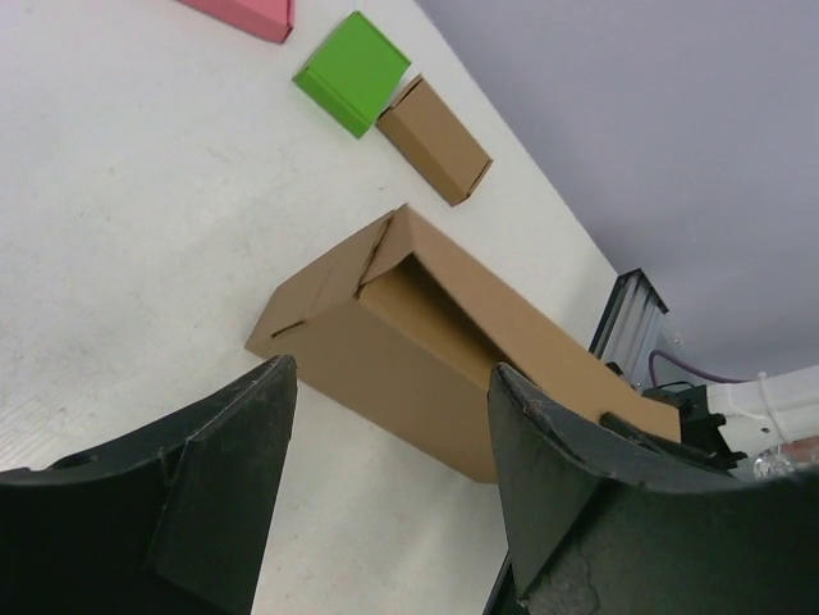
Q1. Estimate how far the pink block seen at column 269, row 19 sits to the left or right of the gripper tips. Give it in meters.
A1. 0.131 meters left

Q2. In gripper-forward terms, how far away is the pink block seen at column 269, row 19 from the tips, in meters?
A2. 0.426 meters

